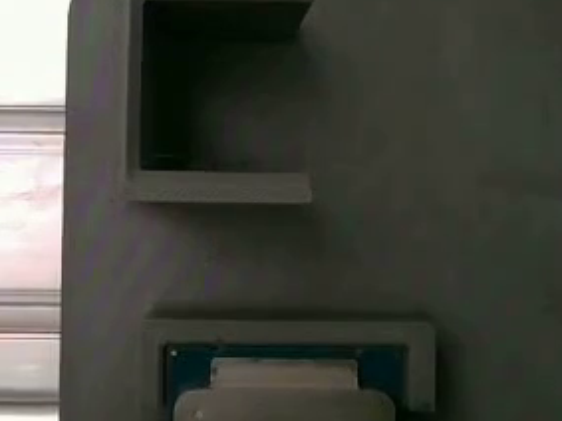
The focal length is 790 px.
The surface at (112, 179) and the surface at (231, 380): distance, in millimetres? Answer in JSON.
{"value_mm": 48}
So how far away from us is the surface at (267, 300) in this picture, in millimetres? Answer in JSON.
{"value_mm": 169}
Estimate the camera's range to the surface at (72, 118). (in millimetres) Answer in JSON.
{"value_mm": 165}
Estimate the camera's range to the surface at (112, 179). (in millimetres) Answer in JSON.
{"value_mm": 165}
Tell me the distance from the viewpoint to the surface at (116, 221). (in millimetres) Answer in JSON.
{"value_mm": 166}
Along the viewing direction, how far away is the surface at (177, 296), in millimetres? Answer in JSON.
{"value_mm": 167}
I want to know how far the surface at (231, 380) is from the camera. (in millimetres) Answer in JSON.
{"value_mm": 154}
From the viewpoint of this shot, is the surface at (398, 24) under 74 millimetres away? Answer in JSON.
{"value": false}
